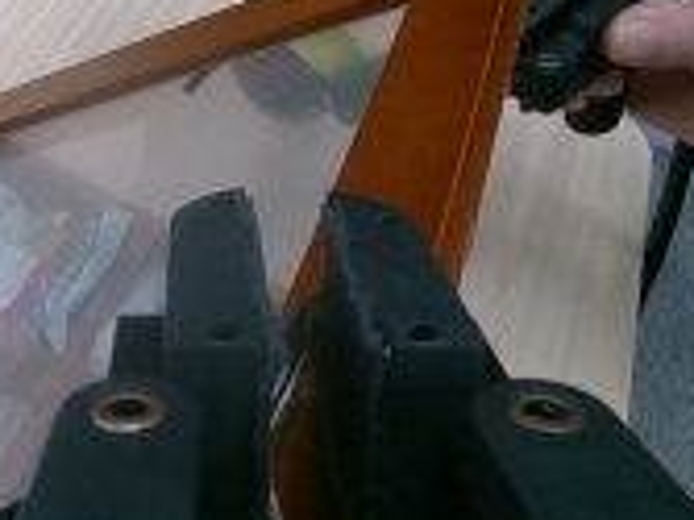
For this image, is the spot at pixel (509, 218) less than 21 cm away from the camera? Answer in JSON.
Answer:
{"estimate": false}
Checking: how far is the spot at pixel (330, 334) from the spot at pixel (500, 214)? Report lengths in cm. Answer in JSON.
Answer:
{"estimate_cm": 38.1}
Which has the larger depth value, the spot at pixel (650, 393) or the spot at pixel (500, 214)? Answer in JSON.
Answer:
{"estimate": "spot at pixel (650, 393)"}
